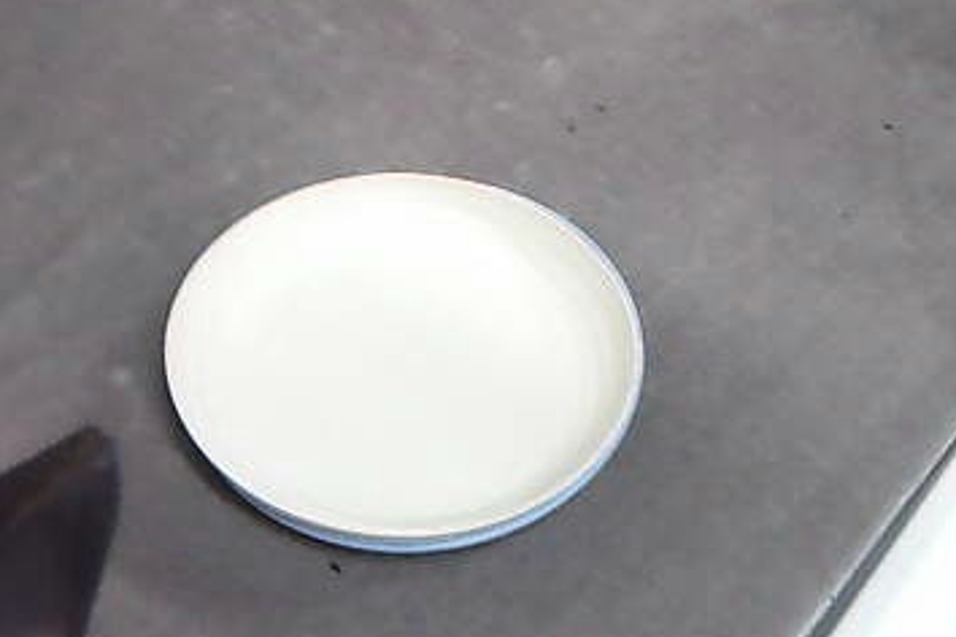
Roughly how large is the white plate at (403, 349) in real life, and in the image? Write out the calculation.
True size ≈ 20.8 cm
Edges: (166, 361), (641, 361)
Size in the image = 641 − 166 = 475 px
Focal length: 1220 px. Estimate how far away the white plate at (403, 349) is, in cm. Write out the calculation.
Depth = focal length × true size / size in the image = 1220 × 20.8 / 475 = 53.4 cm
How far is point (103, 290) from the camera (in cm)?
57.5
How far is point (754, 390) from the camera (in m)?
0.564
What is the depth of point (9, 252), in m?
0.586
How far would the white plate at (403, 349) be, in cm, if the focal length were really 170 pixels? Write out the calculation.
Depth = focal length × true size / size in the image = 170 × 20.8 / 475 = 7.4 cm
